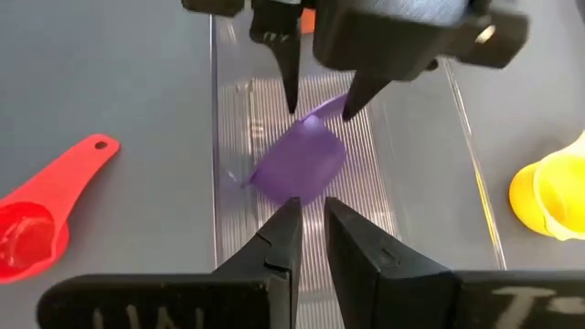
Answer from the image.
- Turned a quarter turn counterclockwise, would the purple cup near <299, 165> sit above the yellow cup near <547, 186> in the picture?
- no
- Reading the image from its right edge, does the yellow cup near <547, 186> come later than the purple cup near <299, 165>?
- no
